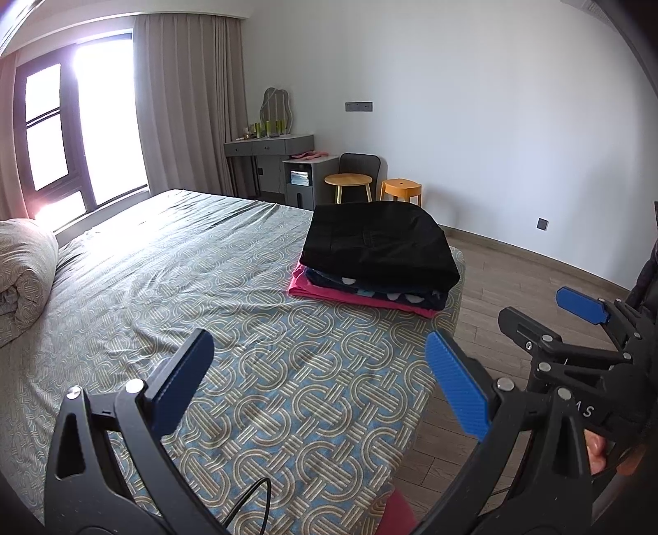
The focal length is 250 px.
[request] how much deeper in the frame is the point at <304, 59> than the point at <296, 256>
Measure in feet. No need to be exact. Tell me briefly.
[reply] Looks like 4 ft.
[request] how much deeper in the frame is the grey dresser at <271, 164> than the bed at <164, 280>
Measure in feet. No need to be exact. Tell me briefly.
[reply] Looks like 7 ft.
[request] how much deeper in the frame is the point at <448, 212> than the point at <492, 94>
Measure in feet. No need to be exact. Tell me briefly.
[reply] Looks like 2 ft.
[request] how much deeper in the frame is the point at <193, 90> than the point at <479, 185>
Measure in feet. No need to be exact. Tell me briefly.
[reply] Looks like 1 ft.
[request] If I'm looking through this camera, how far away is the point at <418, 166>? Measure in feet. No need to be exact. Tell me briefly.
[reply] About 6 ft from the camera.
